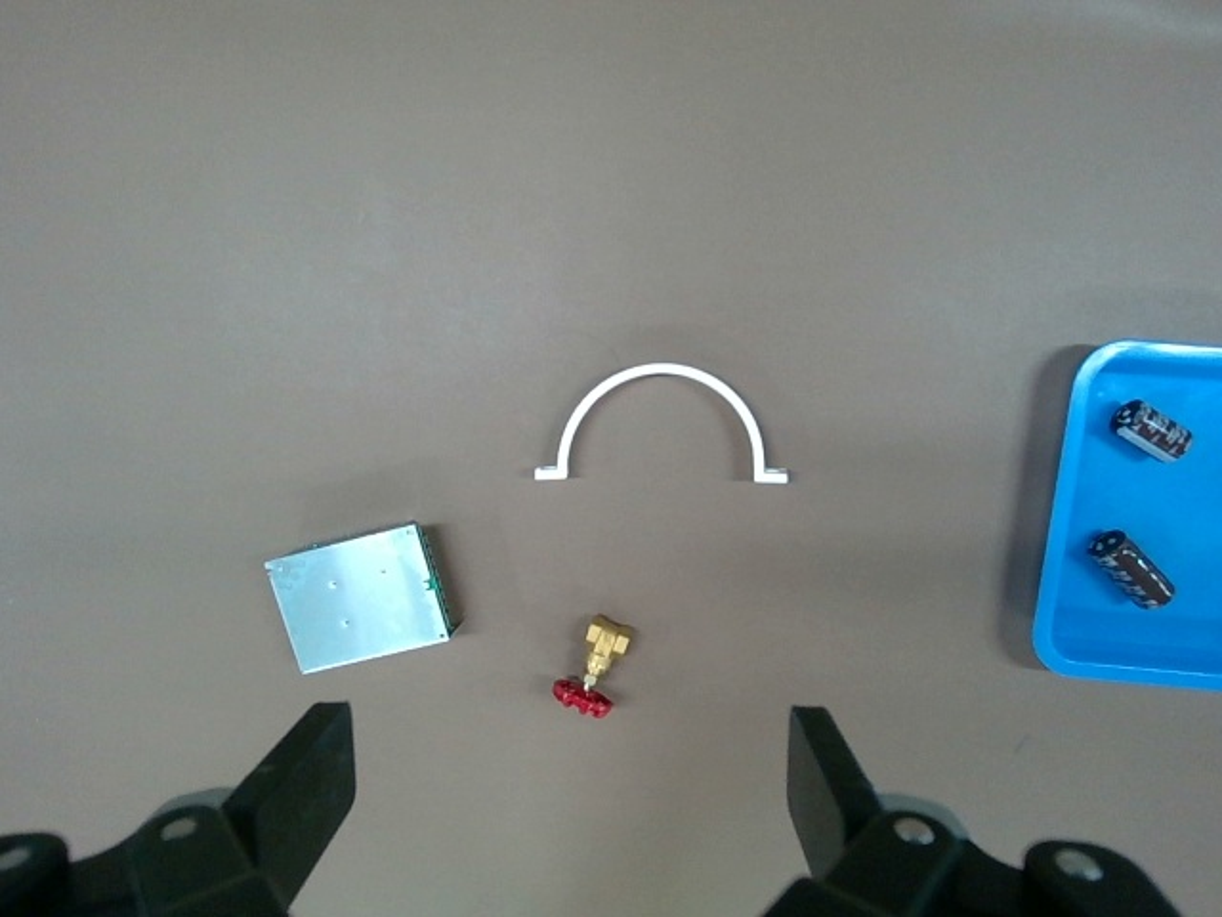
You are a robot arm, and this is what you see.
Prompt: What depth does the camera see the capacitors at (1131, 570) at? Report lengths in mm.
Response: It's about 562mm away.

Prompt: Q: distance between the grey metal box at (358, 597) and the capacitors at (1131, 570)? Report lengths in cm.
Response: Straight line: 60.5cm.

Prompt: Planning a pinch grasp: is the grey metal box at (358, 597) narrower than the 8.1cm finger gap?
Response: no

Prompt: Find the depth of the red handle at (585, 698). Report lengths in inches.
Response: I'd say 23.7in.

